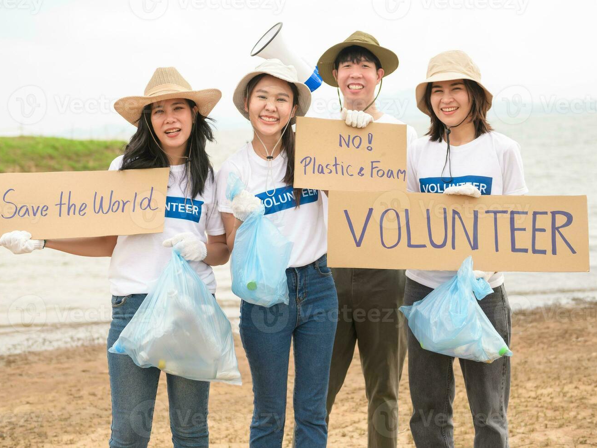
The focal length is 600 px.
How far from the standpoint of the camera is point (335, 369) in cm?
330

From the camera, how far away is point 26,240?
2557mm

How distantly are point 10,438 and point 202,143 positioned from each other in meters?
2.88

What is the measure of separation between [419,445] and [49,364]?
441 centimetres

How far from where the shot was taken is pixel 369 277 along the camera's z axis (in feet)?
10.4

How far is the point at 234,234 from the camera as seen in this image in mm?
2601

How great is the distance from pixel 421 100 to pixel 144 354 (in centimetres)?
172

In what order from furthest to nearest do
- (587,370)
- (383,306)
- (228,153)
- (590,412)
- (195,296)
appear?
1. (228,153)
2. (587,370)
3. (590,412)
4. (383,306)
5. (195,296)

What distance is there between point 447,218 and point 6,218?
1.95m

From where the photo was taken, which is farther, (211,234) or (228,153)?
(228,153)

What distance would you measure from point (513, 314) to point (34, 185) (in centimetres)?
651

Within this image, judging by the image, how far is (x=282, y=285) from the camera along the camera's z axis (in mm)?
2424

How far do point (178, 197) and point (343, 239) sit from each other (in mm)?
742

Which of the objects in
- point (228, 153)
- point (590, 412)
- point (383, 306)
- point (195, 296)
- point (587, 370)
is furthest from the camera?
point (228, 153)

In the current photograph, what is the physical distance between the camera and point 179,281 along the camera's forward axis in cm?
236

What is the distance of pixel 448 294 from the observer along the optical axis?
99.3 inches

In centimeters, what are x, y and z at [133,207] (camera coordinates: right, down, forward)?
(-71, -7, 260)

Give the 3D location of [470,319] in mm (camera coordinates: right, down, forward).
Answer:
(690, 382, 2410)

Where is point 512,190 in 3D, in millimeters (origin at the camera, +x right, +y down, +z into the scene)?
(941, -148, 2645)

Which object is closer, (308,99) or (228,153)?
(308,99)

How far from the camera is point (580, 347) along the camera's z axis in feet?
20.1

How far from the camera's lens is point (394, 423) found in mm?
3263

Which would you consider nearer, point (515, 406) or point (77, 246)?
point (77, 246)
